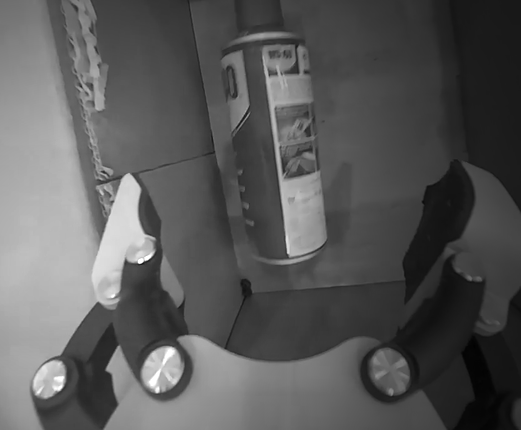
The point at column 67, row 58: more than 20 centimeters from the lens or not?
no
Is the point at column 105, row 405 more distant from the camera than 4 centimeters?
yes
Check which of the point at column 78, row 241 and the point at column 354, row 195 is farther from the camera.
the point at column 354, row 195
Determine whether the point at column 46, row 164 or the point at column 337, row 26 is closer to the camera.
the point at column 46, row 164
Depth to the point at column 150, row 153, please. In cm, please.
17.1 centimeters
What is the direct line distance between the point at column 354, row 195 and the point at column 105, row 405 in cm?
22.5 centimeters
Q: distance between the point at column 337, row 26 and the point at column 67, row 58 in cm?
19.8 centimeters
